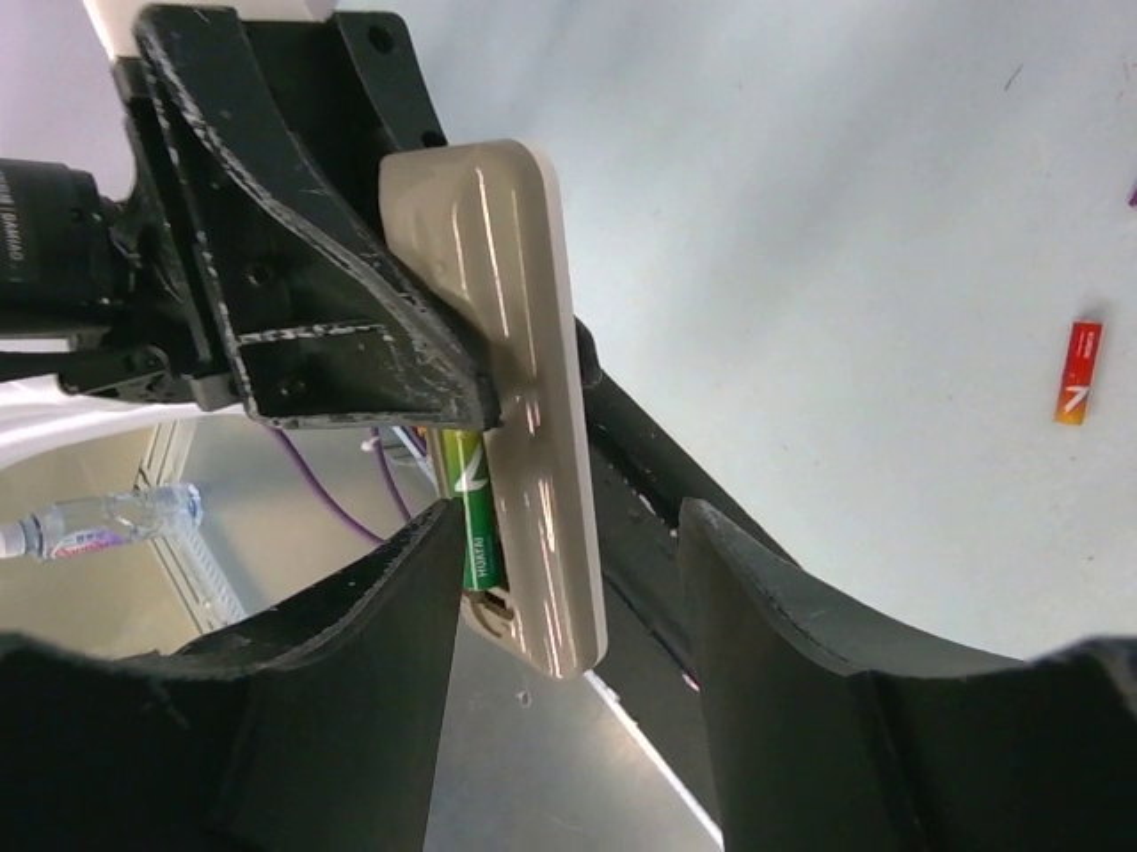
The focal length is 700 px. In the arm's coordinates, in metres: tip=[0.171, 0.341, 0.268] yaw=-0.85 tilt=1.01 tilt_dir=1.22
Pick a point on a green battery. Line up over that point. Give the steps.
Green battery: pixel (464, 451)
Where the gripper would land: (882, 440)
Offset right in the picture ≈ -0.028 m
Offset up in the picture ≈ 0.011 m
Picture right, in the arm's axes = (cos(yaw), sin(yaw)) = (cos(-0.85), sin(-0.85)) = (0.660, -0.751)
Picture up, in the arm's axes = (-sin(yaw), cos(yaw)) = (0.751, 0.660)
Move = offset right × picture right + offset up × picture up = -0.028 × (0.660, -0.751) + 0.011 × (0.751, 0.660) = (-0.010, 0.028) m
New position = tip + move = (0.171, 0.341) + (-0.010, 0.028) = (0.161, 0.369) m
Distance to move = √((-0.010)² + 0.028²) = 0.030 m
Lined up to begin with (within 0.02 m)? 0.030 ≥ 0.02, so no
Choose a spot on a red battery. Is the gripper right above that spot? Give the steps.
Red battery: pixel (1088, 332)
Where the gripper would land: (882, 440)
Offset right in the picture ≈ 0.083 m
Offset up in the picture ≈ 0.048 m
Picture right, in the arm's axes = (cos(yaw), sin(yaw)) = (cos(-0.85), sin(-0.85)) = (0.660, -0.751)
Picture up, in the arm's axes = (-sin(yaw), cos(yaw)) = (0.751, 0.660)
Move = offset right × picture right + offset up × picture up = 0.083 × (0.660, -0.751) + 0.048 × (0.751, 0.660) = (0.091, -0.031) m
New position = tip + move = (0.171, 0.341) + (0.091, -0.031) = (0.262, 0.310) m
Distance to move = √(0.091² + (-0.031)²) = 0.096 m
Lined up (within 0.02 m)? 0.096 ≥ 0.02, so no
